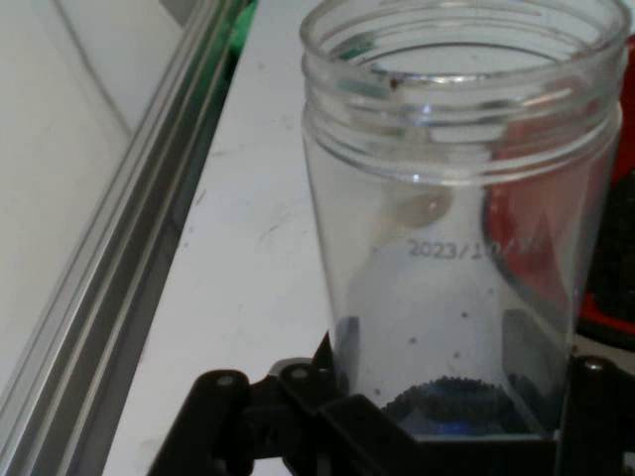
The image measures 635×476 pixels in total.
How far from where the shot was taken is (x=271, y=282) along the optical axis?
398mm

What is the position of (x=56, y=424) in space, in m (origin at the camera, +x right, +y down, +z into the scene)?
(-0.219, 0.157, 0.508)

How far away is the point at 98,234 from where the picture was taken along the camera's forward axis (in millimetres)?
645

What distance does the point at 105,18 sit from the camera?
840 mm

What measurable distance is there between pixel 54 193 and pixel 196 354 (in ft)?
1.26

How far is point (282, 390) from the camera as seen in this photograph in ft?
0.44

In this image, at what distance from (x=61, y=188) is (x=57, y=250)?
0.08m

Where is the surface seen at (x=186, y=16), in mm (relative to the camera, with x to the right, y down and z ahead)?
(-219, -371, 1010)

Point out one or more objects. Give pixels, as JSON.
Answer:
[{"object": "jar", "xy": [446, 228]}]

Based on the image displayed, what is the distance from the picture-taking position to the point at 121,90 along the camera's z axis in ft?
2.70

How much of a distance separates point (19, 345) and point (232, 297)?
0.29 metres

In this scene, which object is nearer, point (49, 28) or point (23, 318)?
point (23, 318)

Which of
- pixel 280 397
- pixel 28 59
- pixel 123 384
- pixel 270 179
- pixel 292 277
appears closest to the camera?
pixel 280 397

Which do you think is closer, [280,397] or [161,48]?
[280,397]

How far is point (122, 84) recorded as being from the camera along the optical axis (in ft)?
2.72

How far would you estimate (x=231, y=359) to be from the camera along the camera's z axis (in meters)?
0.37

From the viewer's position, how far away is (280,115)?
0.55m

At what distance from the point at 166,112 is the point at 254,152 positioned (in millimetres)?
298
